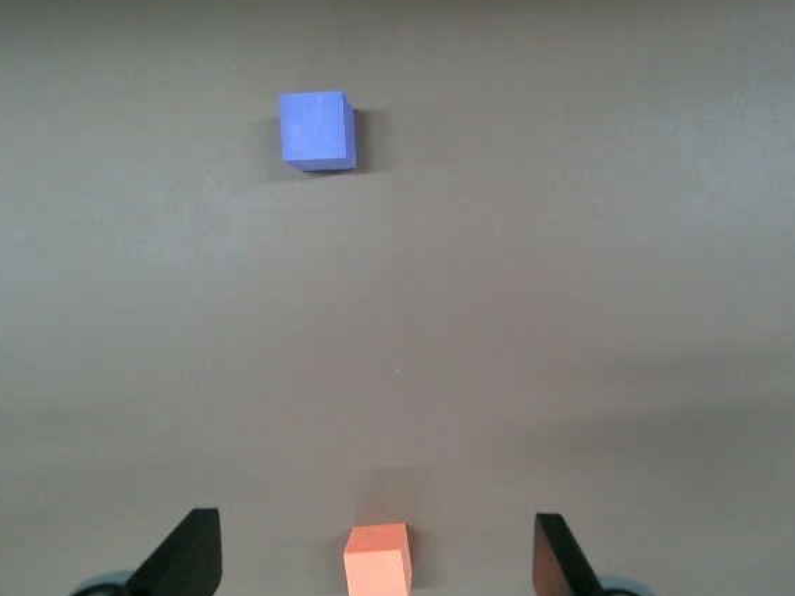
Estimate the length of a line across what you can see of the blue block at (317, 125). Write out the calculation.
Real size ≈ 7.0 cm
Edge pixels: (315, 92), (320, 169)
Size in the image = sqrt((320 - 315)^2 + (169 - 92)^2) = 77 px
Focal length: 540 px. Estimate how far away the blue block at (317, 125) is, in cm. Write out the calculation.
Distance from the camera = focal length * real size / size in the image = 540 * 7.0 / 77 = 49.1 cm
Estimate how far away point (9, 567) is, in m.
0.63
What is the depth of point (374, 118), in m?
0.55
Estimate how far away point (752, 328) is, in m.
0.56
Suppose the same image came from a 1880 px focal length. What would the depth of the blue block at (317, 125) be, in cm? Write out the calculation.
Distance from the camera = focal length * real size / size in the image = 1880 * 7.0 / 77 = 170.9 cm
